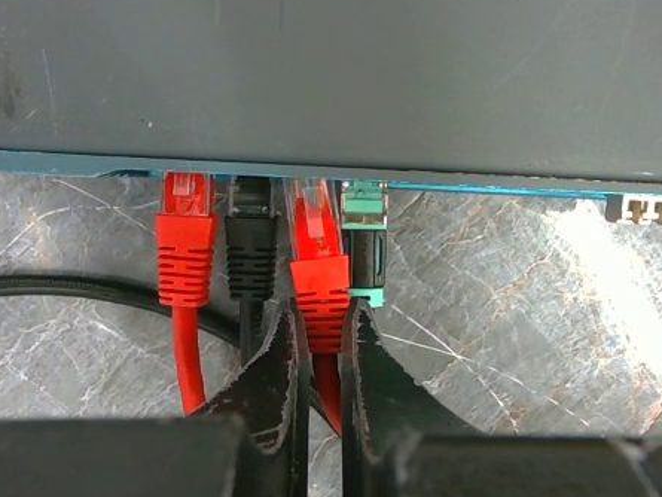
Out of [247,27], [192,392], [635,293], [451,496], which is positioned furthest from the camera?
[635,293]

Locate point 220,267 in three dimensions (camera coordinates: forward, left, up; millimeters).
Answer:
(166, 31, -5)

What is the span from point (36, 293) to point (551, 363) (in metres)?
0.150

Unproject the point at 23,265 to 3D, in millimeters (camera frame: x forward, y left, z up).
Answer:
(167, 89, -5)

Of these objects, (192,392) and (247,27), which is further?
(192,392)

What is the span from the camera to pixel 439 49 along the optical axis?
4.68 inches

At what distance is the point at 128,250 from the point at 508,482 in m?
0.152

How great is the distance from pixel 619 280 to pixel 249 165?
0.376 feet

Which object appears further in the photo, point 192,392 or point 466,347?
point 466,347

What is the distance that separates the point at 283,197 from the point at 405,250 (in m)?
0.040

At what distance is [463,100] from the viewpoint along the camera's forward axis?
120 mm

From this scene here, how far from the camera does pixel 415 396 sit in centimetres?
8.6

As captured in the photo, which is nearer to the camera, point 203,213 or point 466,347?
point 203,213

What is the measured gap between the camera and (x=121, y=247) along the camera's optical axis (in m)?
0.167

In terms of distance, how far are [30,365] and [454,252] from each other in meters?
0.128

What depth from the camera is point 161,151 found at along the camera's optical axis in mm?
121

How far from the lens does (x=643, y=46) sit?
0.390 ft

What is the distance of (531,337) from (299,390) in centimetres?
10.3

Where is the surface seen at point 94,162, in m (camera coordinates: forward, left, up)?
(0.122, 0.049, 0.018)

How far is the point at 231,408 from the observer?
8.2 centimetres

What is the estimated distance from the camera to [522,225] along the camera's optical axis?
0.546 feet

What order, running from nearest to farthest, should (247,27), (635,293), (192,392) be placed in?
(247,27), (192,392), (635,293)

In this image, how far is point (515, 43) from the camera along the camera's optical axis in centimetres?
11.9
